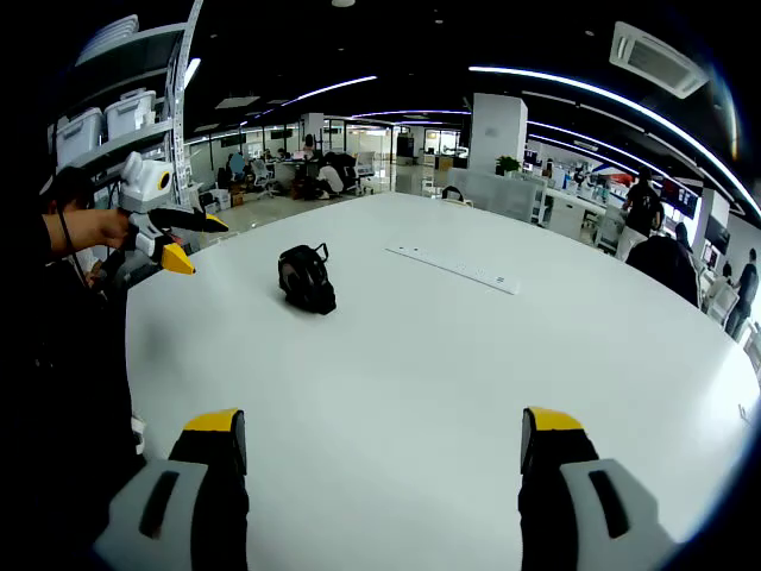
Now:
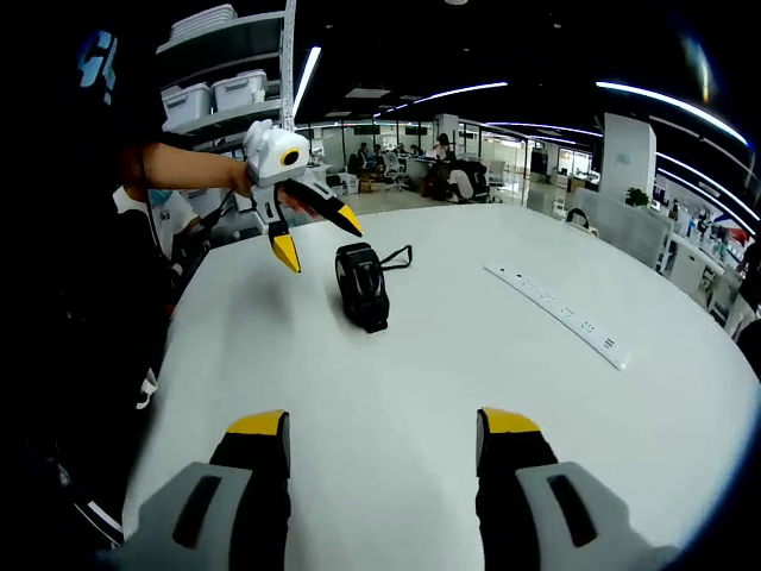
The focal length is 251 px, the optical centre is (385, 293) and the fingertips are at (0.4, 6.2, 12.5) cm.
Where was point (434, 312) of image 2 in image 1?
[364, 289]
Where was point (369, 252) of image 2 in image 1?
[310, 251]
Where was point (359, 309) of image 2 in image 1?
[312, 298]
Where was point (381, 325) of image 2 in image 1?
[331, 306]
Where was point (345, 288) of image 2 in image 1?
[296, 284]
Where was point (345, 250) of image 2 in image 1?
[291, 253]
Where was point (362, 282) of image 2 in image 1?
[313, 275]
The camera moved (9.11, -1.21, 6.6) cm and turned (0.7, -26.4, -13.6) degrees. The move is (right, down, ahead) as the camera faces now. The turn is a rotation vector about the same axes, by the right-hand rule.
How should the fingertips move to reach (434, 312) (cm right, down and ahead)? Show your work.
Same point in image 1: (364, 289)
Lens distortion: small
With the camera's turn undone = (364, 289) rotated by (-0.7, 26.4, 13.6) degrees = (485, 301)
Disparity in x = 485 - 434 = 51 px
Pixels from centre = 485 - 385 = 100 px
Depth = (focal length * move right - pixels from centre * move ahead) / disparity = (251 * 9.11 - 100 * 6.6) / 51 = (2286.61 - 660) / 51 = 1626.61 / 51 = 31.9 cm
Right of the camera: about 6.4 cm
Down from the camera: about 2.5 cm
Offset = (right, down, depth) - fingertips = (6.4, 2.5, 31.9) - (0.4, 6.2, 12.5) = (6.0, -3.7, 19.4) cm
Would the fingertips close on that exact spot? no
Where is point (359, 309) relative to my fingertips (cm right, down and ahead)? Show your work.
Same point in image 1: (312, 298)
Lens distortion: small
With the camera's turn undone = (312, 298) rotated by (-0.7, 26.4, 13.6) degrees = (429, 298)
Disparity in x = 429 - 359 = 70 px
Pixels from centre = 429 - 385 = 44 px
Depth = (focal length * move right - pixels from centre * move ahead) / disparity = (251 * 9.11 - 44 * 6.6) / 70 = (2286.61 - 290.4) / 70 = 1996.21 / 70 = 28.5 cm
Right of the camera = (x - centre x) * depth / focal length = (359 - 385) * 28.5 / 251 = -3.0 cm
Down from the camera = (y - centre y) * depth / focal length = (309 - 293) * 28.5 / 251 = 1.8 cm
Offset = (right, down, depth) - fingertips = (-3.0, 1.8, 28.5) - (0.4, 6.2, 12.5) = (-3.4, -4.4, 16.0) cm
Would the fingertips close on that exact spot? no
